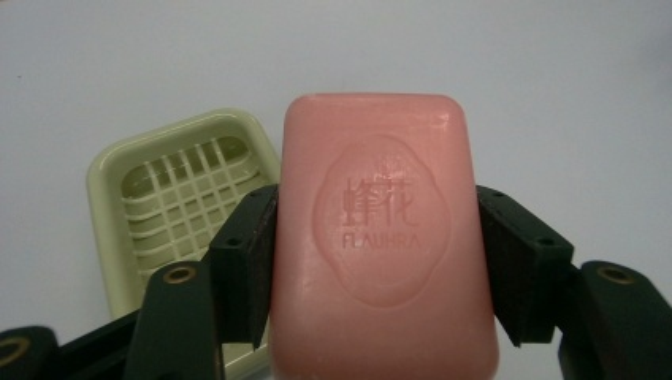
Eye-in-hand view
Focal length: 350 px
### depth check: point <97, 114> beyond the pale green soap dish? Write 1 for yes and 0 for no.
1

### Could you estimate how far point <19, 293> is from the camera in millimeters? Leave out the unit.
161

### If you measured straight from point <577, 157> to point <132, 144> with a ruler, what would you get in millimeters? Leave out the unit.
259

